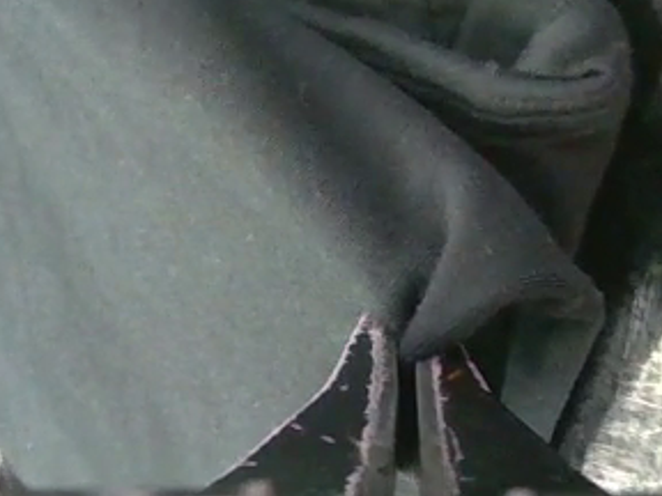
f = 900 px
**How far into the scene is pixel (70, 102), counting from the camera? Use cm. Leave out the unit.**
22.2

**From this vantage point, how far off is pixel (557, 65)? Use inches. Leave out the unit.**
5.7

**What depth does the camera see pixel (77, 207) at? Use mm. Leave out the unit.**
235

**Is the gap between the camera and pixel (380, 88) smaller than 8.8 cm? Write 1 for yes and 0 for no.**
0

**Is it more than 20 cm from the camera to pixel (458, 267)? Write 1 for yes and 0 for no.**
0

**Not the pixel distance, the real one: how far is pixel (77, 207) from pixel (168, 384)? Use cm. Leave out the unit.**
5.1

